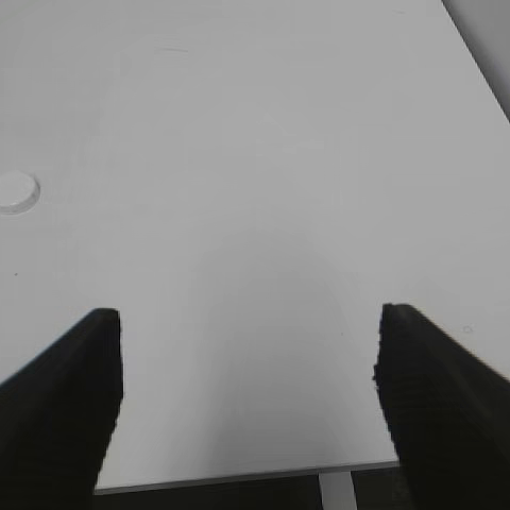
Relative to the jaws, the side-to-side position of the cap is 0.199m left.
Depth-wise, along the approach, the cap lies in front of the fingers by 0.330m.
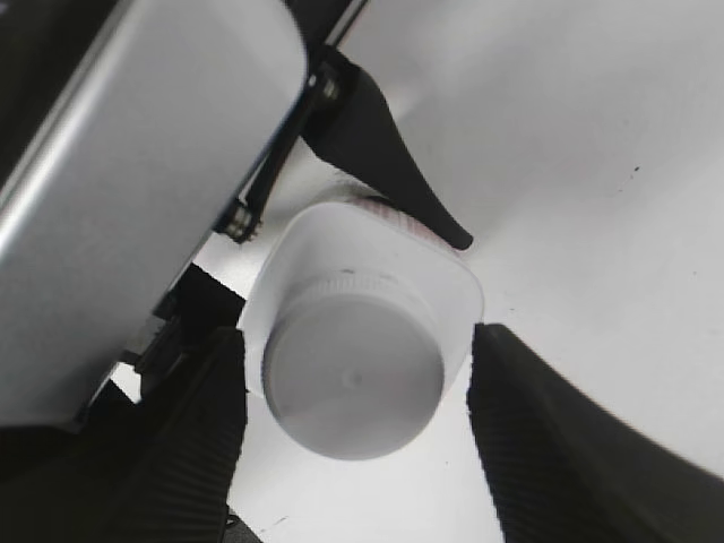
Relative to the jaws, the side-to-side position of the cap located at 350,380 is 0.002m left.
